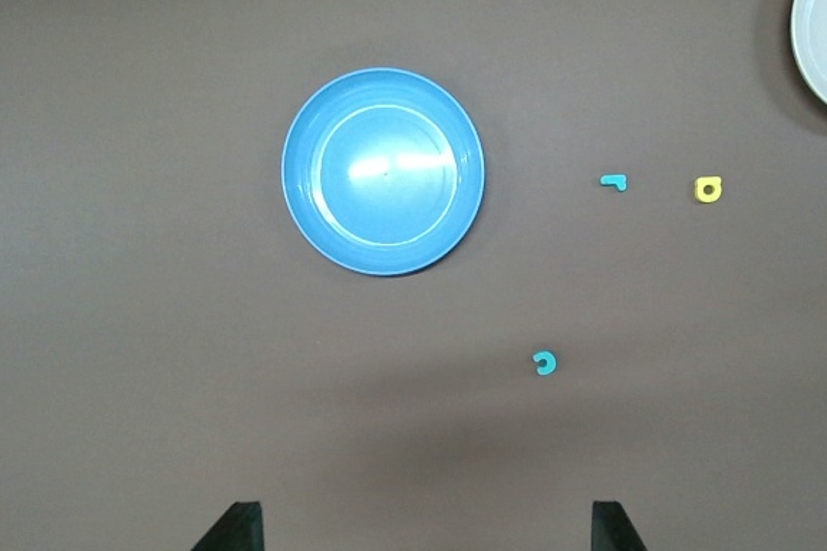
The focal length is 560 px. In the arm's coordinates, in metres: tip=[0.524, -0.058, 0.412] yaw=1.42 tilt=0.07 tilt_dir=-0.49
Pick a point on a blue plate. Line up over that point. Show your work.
Blue plate: at (381, 161)
Where the gripper would land: (464, 300)
Gap right in the picture: about -0.079 m
Gap up in the picture: about 0.142 m
Picture right, in the arm's axes = (cos(yaw), sin(yaw)) = (cos(1.42), sin(1.42)) = (0.150, 0.989)
Picture up, in the arm's axes = (-sin(yaw), cos(yaw)) = (-0.989, 0.150)
Move = gap right * picture right + gap up * picture up = -0.079 * (0.150, 0.989) + 0.142 * (-0.989, 0.150) = (-0.152, -0.057) m
Target = tip + move = (0.524, -0.058) + (-0.152, -0.057) = (0.372, -0.115) m
Distance to move = sqrt((-0.152)^2 + (-0.057)^2) = 0.162 m
Already lined up (within 0.02 m)? 0.162 >= 0.02, so no
